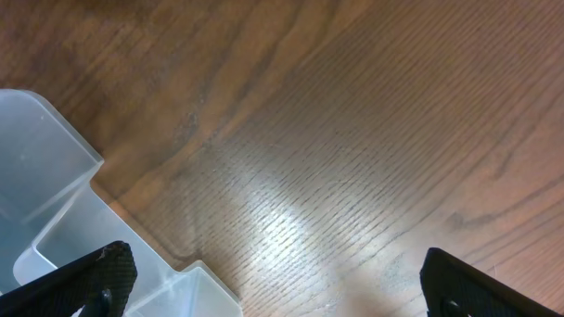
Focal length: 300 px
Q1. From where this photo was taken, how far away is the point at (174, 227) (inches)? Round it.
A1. 9 inches

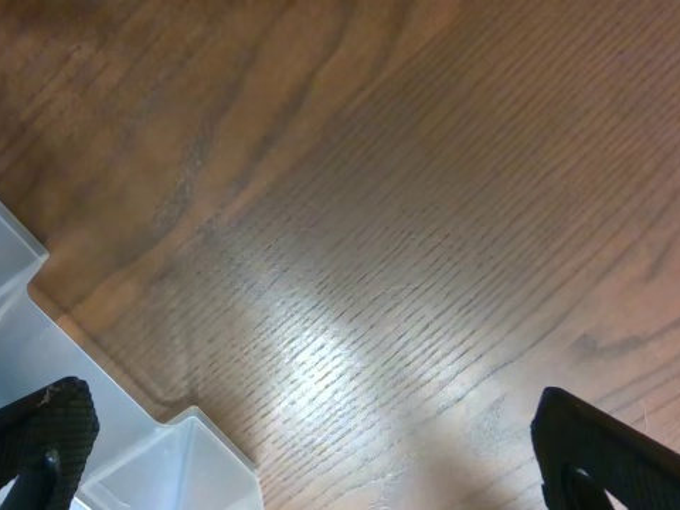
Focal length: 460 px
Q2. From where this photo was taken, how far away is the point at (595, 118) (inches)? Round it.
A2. 9 inches

